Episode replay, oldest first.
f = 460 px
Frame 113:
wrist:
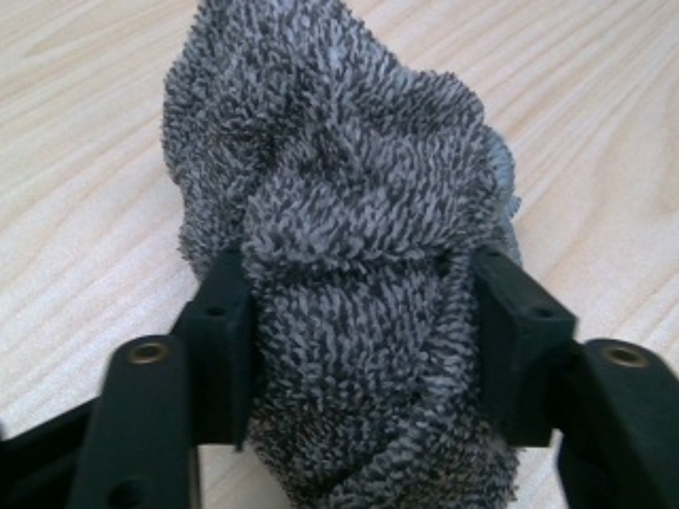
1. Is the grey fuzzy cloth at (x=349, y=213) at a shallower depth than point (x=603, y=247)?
Yes
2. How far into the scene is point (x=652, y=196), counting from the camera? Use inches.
6 inches
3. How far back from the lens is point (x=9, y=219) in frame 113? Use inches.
5 inches
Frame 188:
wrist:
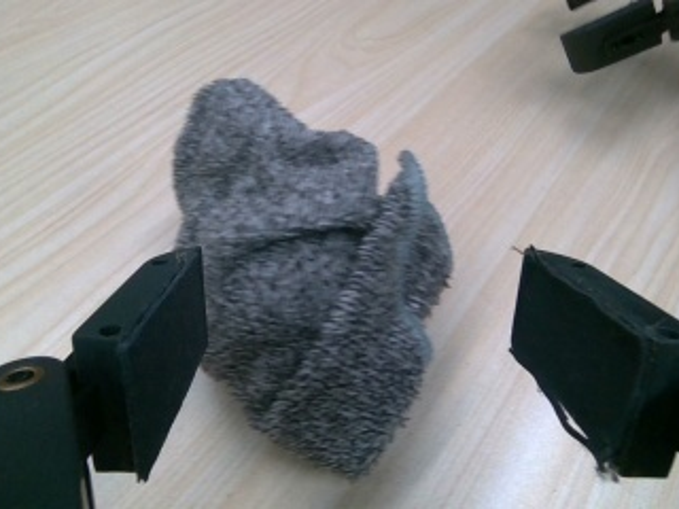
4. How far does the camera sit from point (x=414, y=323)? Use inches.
5 inches
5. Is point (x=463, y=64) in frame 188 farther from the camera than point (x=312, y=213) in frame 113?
Yes
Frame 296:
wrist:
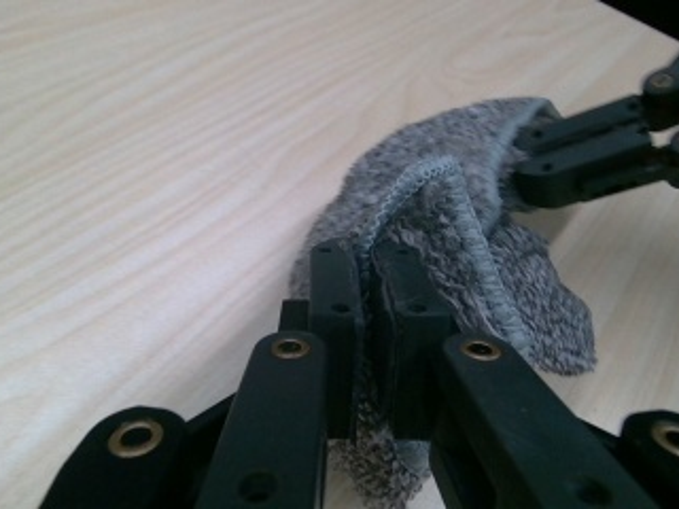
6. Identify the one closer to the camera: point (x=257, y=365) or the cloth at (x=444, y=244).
Point (x=257, y=365)
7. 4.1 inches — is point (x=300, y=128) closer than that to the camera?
No
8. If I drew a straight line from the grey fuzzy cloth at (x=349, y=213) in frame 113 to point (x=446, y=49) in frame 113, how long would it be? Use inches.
5 inches
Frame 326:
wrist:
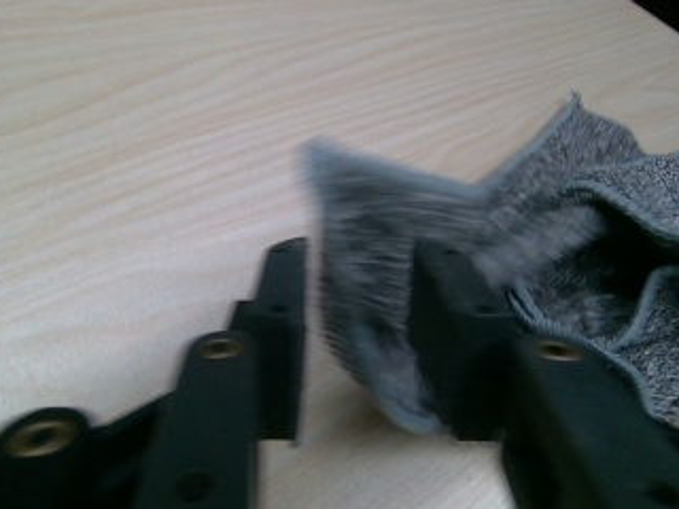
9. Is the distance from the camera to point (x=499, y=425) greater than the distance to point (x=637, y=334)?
No
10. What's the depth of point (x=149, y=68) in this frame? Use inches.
8 inches
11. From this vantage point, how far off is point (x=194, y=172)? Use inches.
7 inches
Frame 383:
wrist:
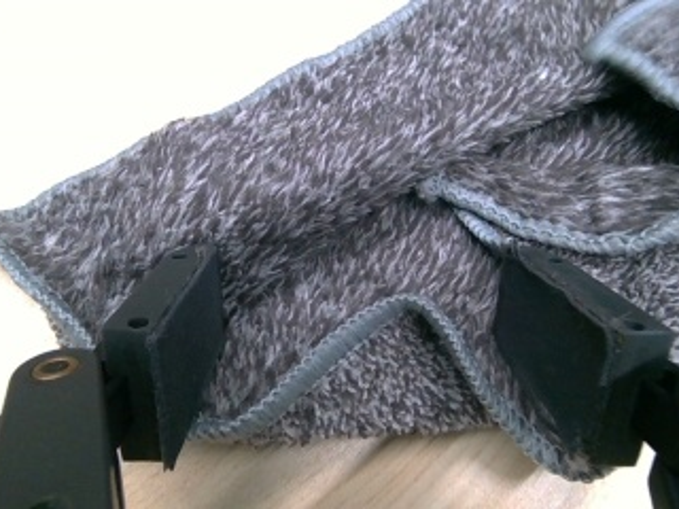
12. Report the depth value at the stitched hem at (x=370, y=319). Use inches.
4 inches
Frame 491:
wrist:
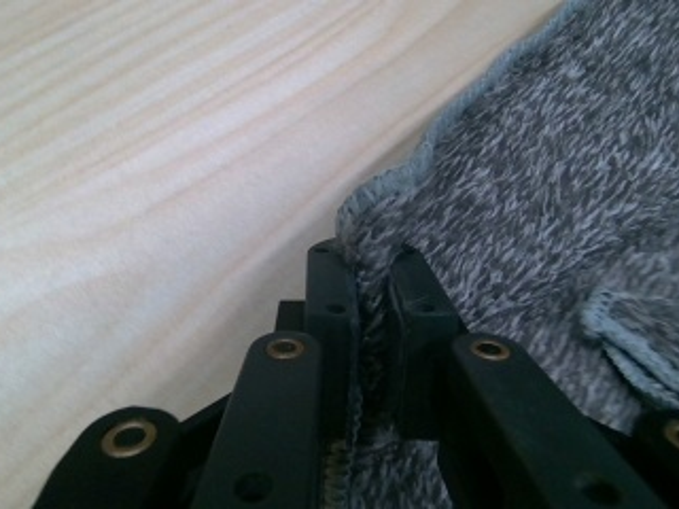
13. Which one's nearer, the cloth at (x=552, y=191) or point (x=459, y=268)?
Point (x=459, y=268)
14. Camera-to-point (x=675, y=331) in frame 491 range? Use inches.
5 inches
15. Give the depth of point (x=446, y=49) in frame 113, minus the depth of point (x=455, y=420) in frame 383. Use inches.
3 inches
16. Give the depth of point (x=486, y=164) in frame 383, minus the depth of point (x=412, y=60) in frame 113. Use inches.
-2 inches
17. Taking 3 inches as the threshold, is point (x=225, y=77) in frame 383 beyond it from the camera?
Yes
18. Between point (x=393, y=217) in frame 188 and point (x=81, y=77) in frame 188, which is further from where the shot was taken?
Point (x=81, y=77) in frame 188
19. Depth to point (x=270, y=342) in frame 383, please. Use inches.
4 inches
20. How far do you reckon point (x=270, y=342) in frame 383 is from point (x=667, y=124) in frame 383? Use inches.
5 inches
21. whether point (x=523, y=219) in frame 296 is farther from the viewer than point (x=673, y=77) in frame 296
Yes
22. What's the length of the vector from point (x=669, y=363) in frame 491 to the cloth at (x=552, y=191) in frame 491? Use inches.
2 inches
